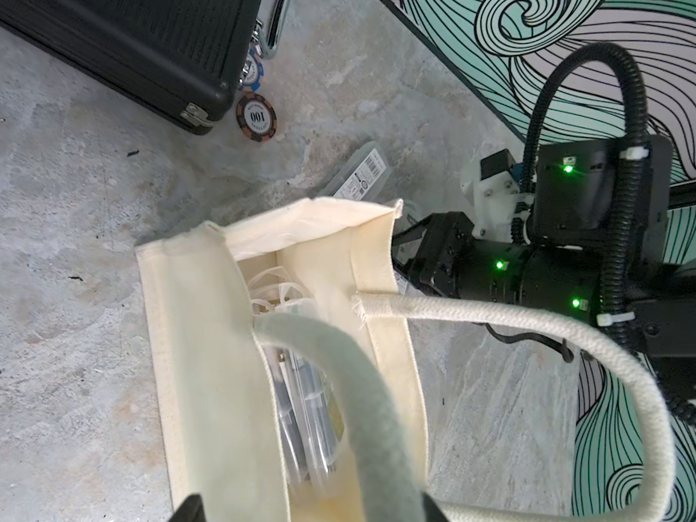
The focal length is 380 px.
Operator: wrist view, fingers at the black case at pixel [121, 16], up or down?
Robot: up
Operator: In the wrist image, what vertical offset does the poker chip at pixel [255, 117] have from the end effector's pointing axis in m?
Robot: up 0.059 m
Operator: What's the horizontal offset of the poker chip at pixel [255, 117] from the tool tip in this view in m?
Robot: left 0.047 m
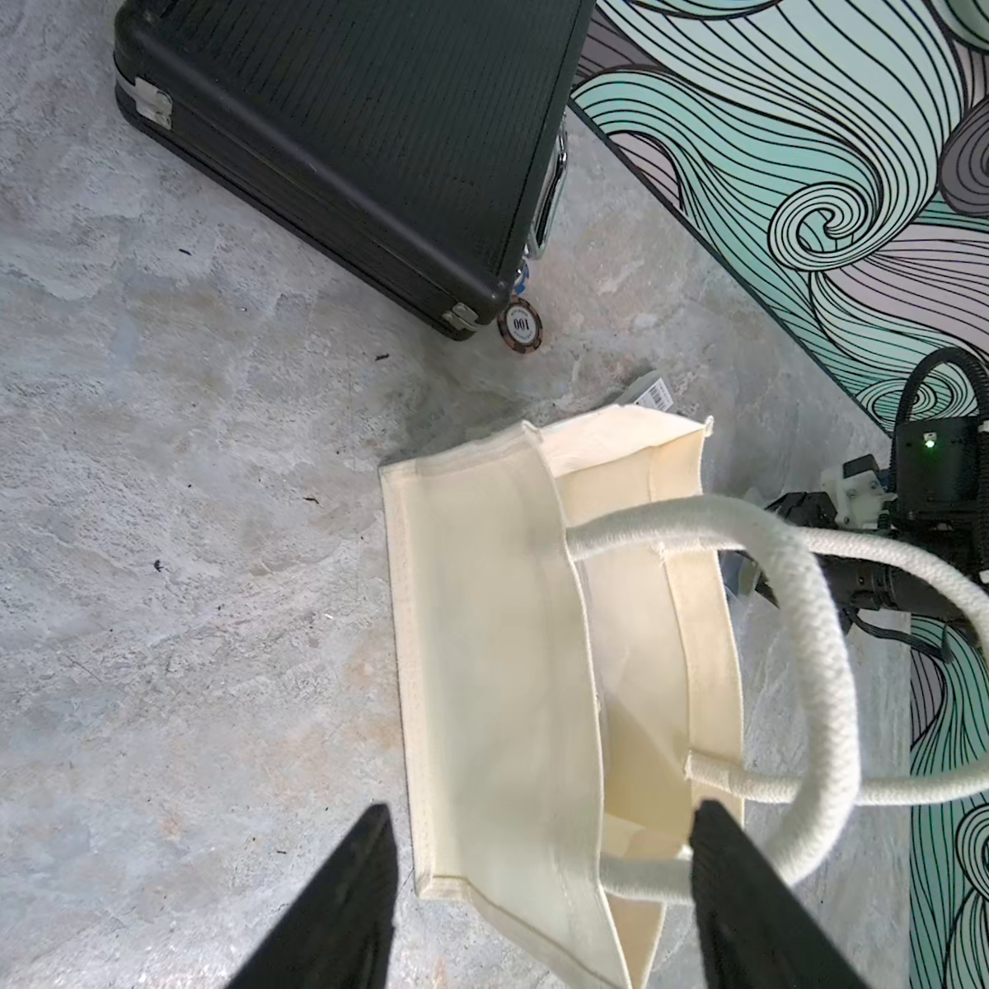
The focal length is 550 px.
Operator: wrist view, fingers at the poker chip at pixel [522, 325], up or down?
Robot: up
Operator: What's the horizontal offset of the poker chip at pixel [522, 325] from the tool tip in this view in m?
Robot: left 0.016 m
